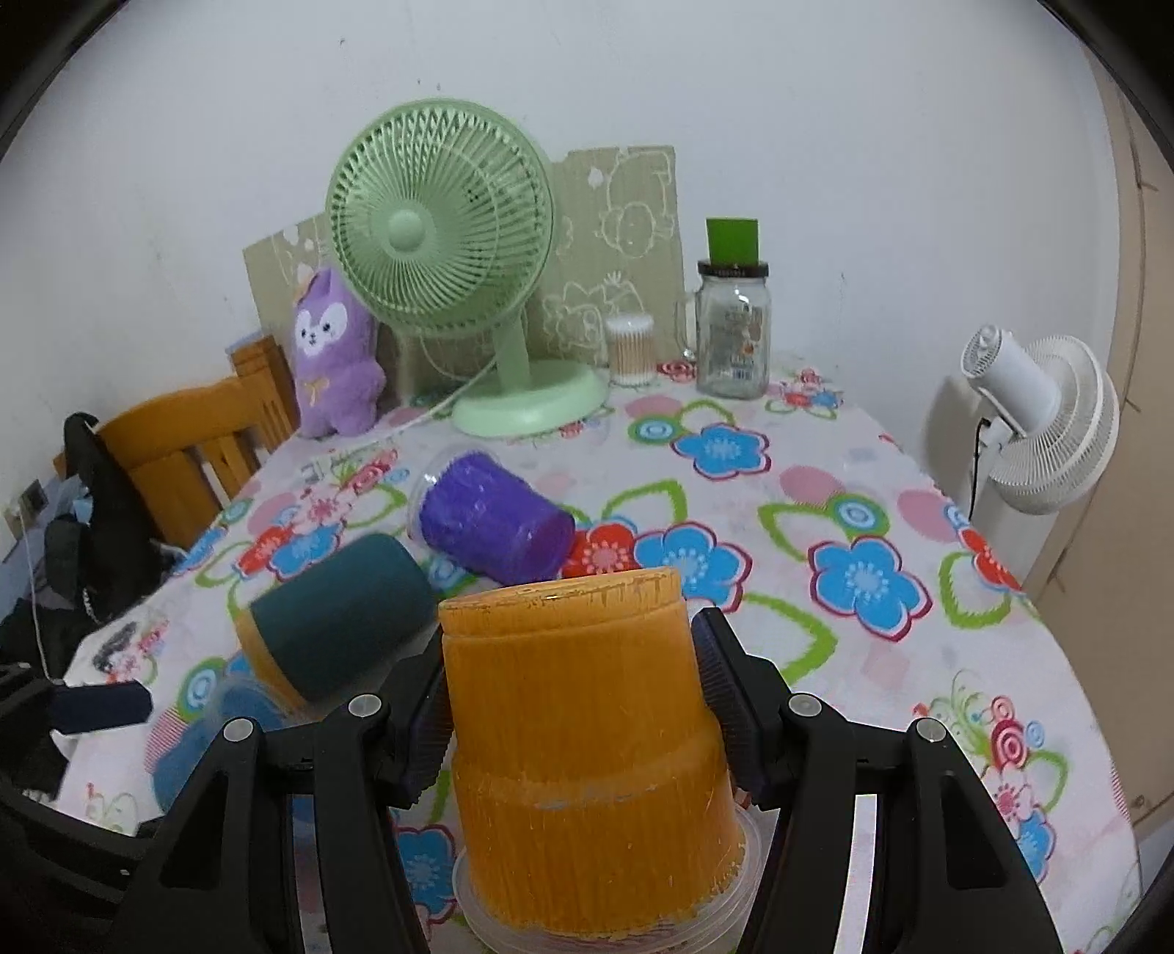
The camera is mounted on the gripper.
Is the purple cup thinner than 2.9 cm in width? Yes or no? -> No
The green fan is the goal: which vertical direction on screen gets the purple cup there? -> Up
